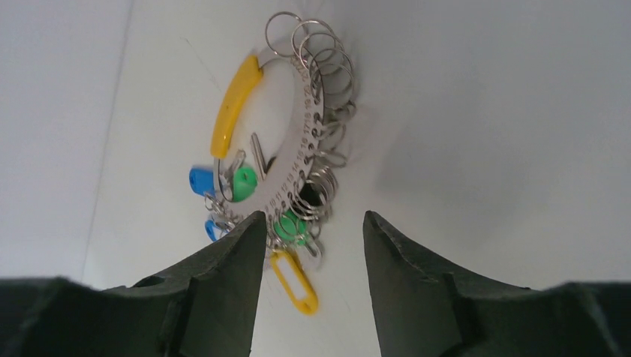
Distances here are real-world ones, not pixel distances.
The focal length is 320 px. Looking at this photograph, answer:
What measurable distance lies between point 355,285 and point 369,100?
10.5 cm

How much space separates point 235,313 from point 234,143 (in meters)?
0.169

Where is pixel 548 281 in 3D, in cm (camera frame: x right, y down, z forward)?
(9.0, 4.0, 12.3)

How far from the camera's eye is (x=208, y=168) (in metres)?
0.272

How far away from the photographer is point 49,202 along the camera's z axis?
1.415 ft

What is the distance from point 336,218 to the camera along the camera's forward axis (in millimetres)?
188

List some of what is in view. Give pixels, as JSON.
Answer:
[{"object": "keyring", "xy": [301, 142]}]

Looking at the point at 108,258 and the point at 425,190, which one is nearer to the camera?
the point at 425,190

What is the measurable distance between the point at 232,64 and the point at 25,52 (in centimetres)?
20.0

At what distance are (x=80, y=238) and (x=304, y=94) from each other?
54.6 cm

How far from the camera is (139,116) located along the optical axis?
339mm

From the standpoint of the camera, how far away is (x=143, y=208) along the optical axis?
37.6cm

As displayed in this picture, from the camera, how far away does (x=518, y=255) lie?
12.8cm

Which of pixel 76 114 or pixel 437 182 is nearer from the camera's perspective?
pixel 437 182

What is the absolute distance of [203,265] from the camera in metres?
0.084

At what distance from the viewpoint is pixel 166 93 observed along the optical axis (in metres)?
0.295

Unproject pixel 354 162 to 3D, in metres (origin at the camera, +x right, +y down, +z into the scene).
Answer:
(0.021, -0.009, 0.173)

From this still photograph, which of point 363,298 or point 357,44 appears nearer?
point 357,44
